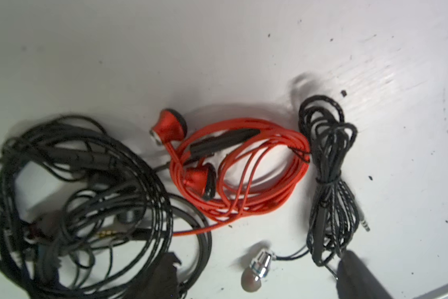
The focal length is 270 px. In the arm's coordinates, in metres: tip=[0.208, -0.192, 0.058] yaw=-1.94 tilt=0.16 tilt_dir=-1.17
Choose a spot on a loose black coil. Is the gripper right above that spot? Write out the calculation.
Loose black coil: at (74, 191)
Spot straight below the gripper: (248, 190)
Gap right in the image ≈ -0.085 m
Gap up in the image ≈ 0.000 m
Image right, in the arm's axes = (cos(yaw), sin(yaw)) = (cos(-1.94), sin(-1.94)) = (-0.361, -0.933)
Image up, in the arm's axes = (-sin(yaw), cos(yaw)) = (0.933, -0.361)
Move = gap right × image right + gap up × image up = -0.085 × (-0.361, -0.933) + 0.000 × (0.933, -0.361) = (0.031, 0.079) m
Target = tip + move = (0.208, -0.192) + (0.031, 0.079) = (0.239, -0.113) m
Distance to move = √(0.031² + 0.079²) = 0.085 m
Lined up (within 0.02 m)? 0.085 ≥ 0.02, so no
